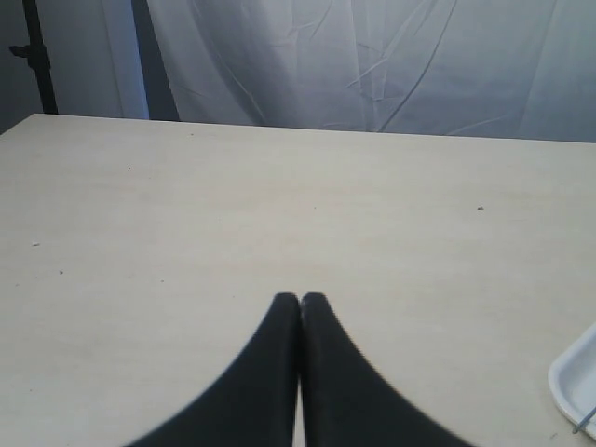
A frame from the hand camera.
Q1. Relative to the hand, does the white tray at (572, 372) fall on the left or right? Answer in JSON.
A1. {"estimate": "right"}

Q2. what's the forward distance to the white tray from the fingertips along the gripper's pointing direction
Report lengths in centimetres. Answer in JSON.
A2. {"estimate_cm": 15.8}

